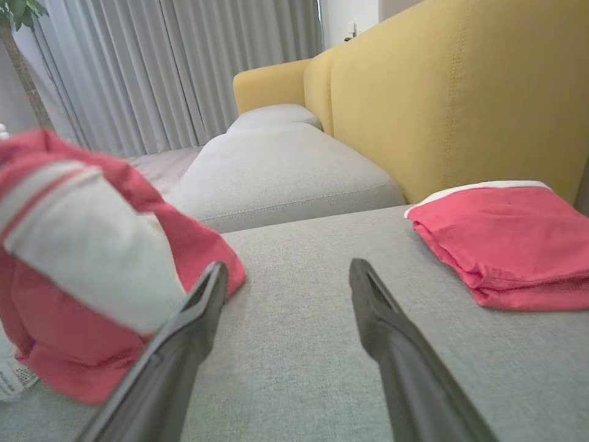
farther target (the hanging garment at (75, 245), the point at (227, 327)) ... The point at (227, 327).
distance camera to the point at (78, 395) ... 190 millimeters.
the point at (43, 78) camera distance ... 3132 millimeters.
